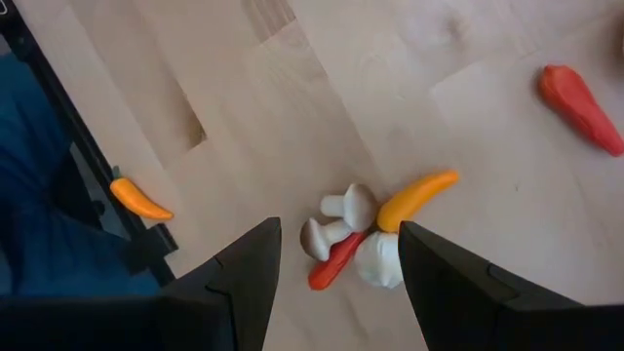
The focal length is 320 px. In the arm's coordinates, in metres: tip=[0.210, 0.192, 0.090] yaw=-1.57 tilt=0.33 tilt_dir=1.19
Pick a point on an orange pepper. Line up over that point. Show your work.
Orange pepper: at (414, 198)
Spot straight below the gripper: (377, 172)
Gap right in the picture ≈ 0.024 m
Gap up in the picture ≈ -0.011 m
Picture right, in the arm's axes = (cos(yaw), sin(yaw)) = (cos(-1.57), sin(-1.57)) = (0.001, -1.000)
Picture up, in the arm's axes = (-sin(yaw), cos(yaw)) = (1.000, 0.001)
Move = gap right × picture right + gap up × picture up = 0.024 × (0.001, -1.000) + (-0.011) × (1.000, 0.001) = (-0.011, -0.024) m
New position = tip + move = (0.210, 0.192) + (-0.011, -0.024) = (0.199, 0.168) m
Distance to move = √((-0.011)² + (-0.024)²) = 0.026 m
Lined up before the move (within 0.02 m)? 0.026 ≥ 0.02, so no
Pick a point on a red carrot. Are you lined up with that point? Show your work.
Red carrot: at (582, 108)
Spot straight below the gripper: (377, 172)
Gap right in the picture ≈ 0.100 m
Gap up in the picture ≈ 0.041 m
Picture right, in the arm's axes = (cos(yaw), sin(yaw)) = (cos(-1.57), sin(-1.57)) = (0.001, -1.000)
Picture up, in the arm's axes = (-sin(yaw), cos(yaw)) = (1.000, 0.001)
Move = gap right × picture right + gap up × picture up = 0.100 × (0.001, -1.000) + 0.041 × (1.000, 0.001) = (0.041, -0.100) m
New position = tip + move = (0.210, 0.192) + (0.041, -0.100) = (0.251, 0.092) m
Distance to move = √(0.041² + (-0.100)²) = 0.108 m
Lined up (within 0.02 m)? 0.108 ≥ 0.02, so no
